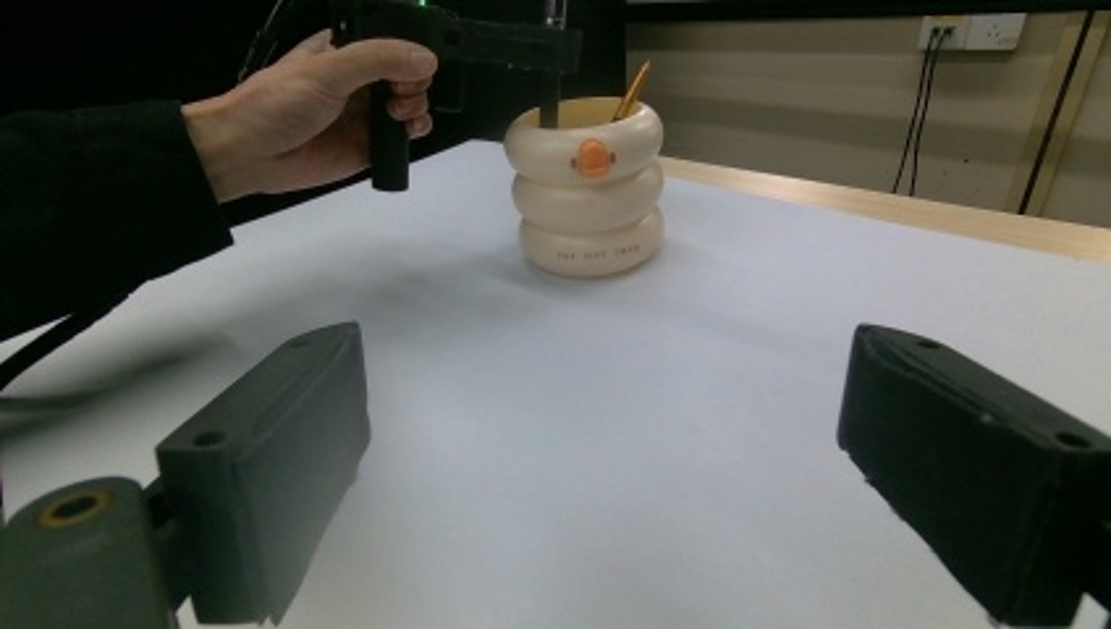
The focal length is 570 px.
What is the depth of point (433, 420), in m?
0.280
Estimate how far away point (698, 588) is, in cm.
19.2
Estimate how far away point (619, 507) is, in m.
0.224
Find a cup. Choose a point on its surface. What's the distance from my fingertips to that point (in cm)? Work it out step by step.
Where the fingertips would meet: pixel (599, 346), depth ≈ 11.2 cm
Cup: pixel (588, 182), depth ≈ 33.8 cm
Forward = object depth - fingertip depth = 33.8 - 11.2 = 22.6 cm
Right of the fingertips ≈ 1.1 cm
Down from the fingertips ≈ -8.4 cm
Total distance = sqrt(forward^2 + right^2 + down^2) = sqrt(22.6^2 + 1.1^2 + (-8.4)^2) = 24.1 cm
